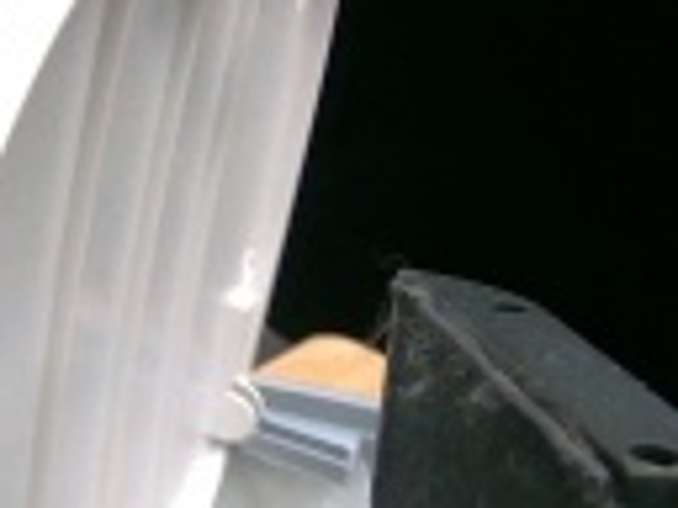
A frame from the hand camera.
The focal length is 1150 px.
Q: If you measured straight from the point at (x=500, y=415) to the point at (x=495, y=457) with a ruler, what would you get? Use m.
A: Around 0.004 m
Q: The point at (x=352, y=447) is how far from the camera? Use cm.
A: Around 26.2 cm
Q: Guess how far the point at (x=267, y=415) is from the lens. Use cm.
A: Around 26.1 cm
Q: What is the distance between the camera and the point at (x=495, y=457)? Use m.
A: Around 0.096 m
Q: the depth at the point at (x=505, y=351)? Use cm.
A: Around 9.9 cm
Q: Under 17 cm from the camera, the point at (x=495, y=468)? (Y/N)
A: Y
